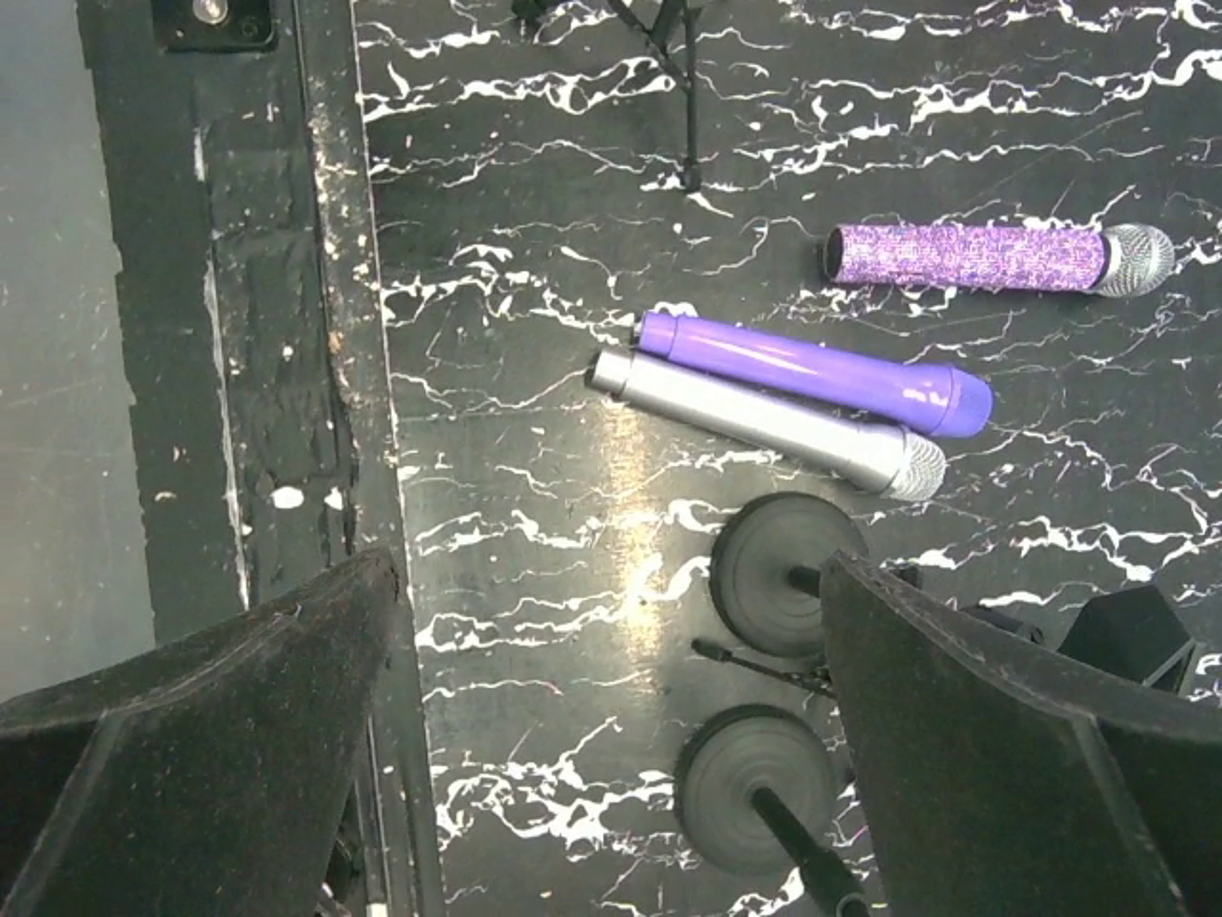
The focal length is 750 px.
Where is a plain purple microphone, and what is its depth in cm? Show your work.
Location: (936, 400)
Edges: (638, 342), (990, 410)
Span in the image = √((990 - 638)² + (410 - 342)²) = 359 px
Physical span ≈ 23.2 cm
Depth = focal length × physical span / span in the image = 750 × 23.2 / 359 = 48.5 cm
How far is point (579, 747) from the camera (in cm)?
48.7
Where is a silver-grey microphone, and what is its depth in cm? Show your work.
Location: (892, 463)
Edges: (590, 375), (942, 476)
Span in the image = √((942 - 590)² + (476 - 375)²) = 366 px
Physical span ≈ 23.3 cm
Depth = focal length × physical span / span in the image = 750 × 23.3 / 366 = 47.7 cm
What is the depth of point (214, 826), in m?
0.082
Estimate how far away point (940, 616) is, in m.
0.105
